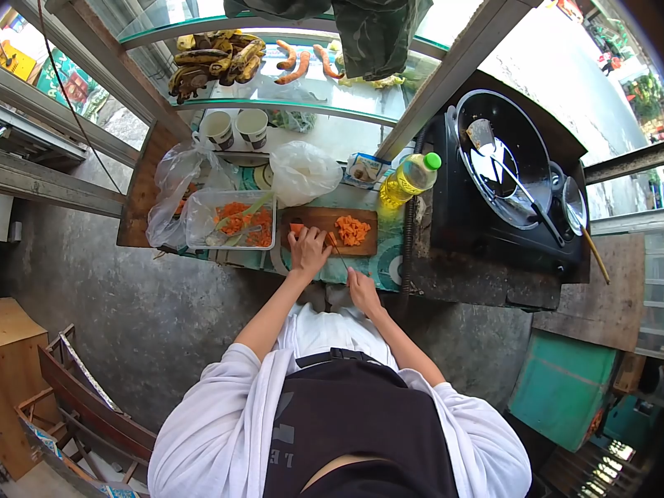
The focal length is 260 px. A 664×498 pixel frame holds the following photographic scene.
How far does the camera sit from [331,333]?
427 mm

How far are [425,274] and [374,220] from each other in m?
0.200

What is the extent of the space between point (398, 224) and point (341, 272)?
7.71 inches

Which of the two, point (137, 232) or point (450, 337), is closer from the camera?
point (137, 232)

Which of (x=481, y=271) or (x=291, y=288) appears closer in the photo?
(x=291, y=288)

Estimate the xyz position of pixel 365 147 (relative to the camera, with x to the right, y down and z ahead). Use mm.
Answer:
(90, -262, 620)

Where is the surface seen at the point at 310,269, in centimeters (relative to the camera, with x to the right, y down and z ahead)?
(-4.4, 4.2, 52.8)

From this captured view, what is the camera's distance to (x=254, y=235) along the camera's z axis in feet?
1.970

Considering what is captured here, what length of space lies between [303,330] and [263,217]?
297mm

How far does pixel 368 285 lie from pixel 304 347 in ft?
0.690

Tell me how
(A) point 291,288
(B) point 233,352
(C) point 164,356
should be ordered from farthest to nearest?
1. (C) point 164,356
2. (A) point 291,288
3. (B) point 233,352

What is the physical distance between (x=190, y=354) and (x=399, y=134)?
5.073 feet

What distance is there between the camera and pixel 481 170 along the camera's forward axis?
6.544ft

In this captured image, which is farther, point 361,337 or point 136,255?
point 136,255

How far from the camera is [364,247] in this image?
2.039ft

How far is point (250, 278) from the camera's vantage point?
1.372 metres

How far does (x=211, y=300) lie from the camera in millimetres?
1317

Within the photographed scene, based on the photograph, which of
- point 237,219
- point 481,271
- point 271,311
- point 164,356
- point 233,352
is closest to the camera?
point 233,352

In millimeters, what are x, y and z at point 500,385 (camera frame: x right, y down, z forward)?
(1441, 1116, 1561)

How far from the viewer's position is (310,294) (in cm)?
127.8

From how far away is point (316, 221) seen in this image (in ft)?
2.015

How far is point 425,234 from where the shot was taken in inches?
25.74

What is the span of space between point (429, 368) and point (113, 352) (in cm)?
199.4
